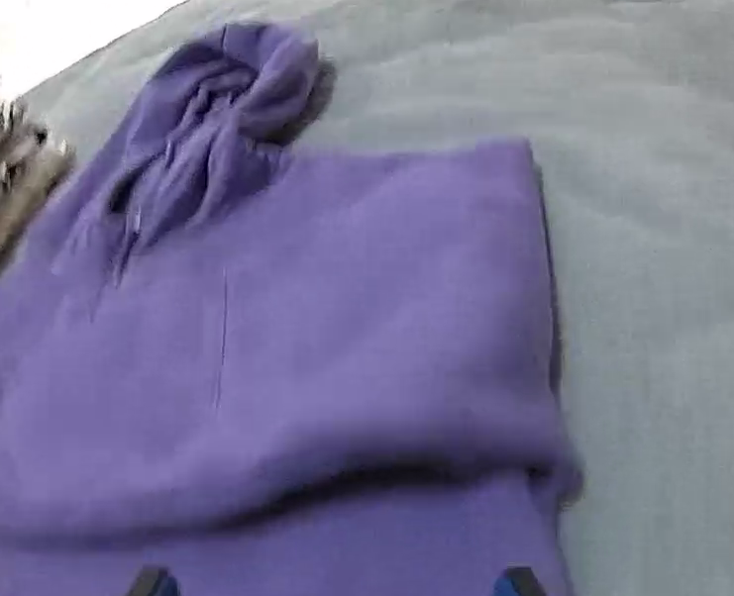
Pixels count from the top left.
Need the closer of point (93,169) and point (347,149) to the camera. Return JSON.
=> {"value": "point (347,149)"}
What is the depth value of point (287,350), in cm? Return JSON.
=> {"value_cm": 26.2}
Say the depth of point (367,271). (Unit: cm) Return JSON.
=> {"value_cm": 28.2}
Estimate how far from the lens point (402,273) is. (Unit: cm) Return JSON.
=> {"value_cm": 27.1}
What distance separates point (622,512) from the camera, in cm? Return JSON.
=> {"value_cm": 16.5}
How far off is point (667,73) from whoever took this picture, in cm? Return JSON.
=> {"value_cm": 33.6}
